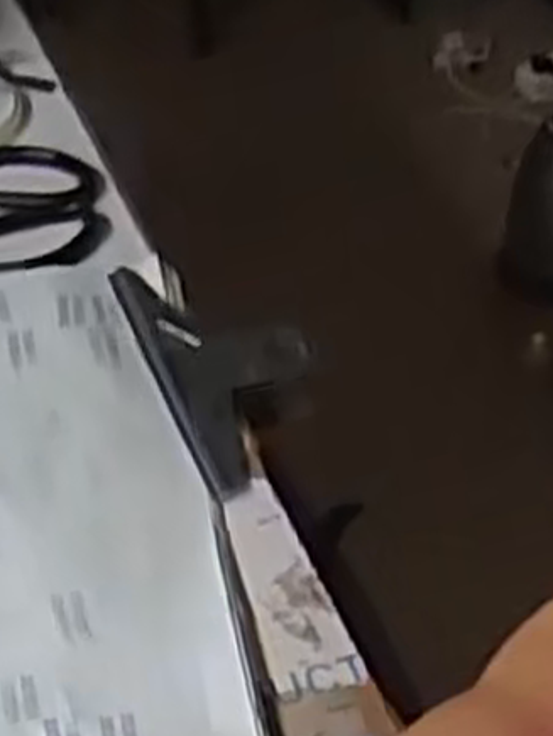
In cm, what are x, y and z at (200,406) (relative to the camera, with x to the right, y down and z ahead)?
(-3.2, 1.7, 56.9)

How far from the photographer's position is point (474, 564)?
1.952 m

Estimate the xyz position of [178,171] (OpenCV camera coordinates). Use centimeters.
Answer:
(-15.3, -30.1, 209.5)

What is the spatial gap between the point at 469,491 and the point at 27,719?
159.4 cm

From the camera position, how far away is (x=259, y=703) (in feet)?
1.490

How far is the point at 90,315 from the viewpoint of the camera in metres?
0.606

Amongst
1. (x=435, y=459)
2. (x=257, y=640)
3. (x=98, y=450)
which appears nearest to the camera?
(x=257, y=640)

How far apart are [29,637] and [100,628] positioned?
0.026 m

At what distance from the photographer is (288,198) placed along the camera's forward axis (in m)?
2.108

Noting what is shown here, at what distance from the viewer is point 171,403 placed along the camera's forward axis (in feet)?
1.855

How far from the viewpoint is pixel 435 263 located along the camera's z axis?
2115mm

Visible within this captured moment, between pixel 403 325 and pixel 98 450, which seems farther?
pixel 403 325

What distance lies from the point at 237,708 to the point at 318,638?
0.153 ft

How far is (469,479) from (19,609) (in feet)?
5.158

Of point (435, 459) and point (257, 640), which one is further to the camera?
point (435, 459)

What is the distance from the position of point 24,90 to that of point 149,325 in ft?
0.743

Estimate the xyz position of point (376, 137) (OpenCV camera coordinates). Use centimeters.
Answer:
(15.5, -36.2, 217.5)

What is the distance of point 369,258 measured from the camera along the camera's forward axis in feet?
6.893

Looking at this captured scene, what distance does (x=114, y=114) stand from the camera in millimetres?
2060

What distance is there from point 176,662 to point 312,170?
1716 millimetres

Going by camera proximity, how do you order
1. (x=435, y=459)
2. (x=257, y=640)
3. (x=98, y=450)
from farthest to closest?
(x=435, y=459) > (x=98, y=450) > (x=257, y=640)

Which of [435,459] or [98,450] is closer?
[98,450]

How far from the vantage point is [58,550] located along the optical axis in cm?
51.1
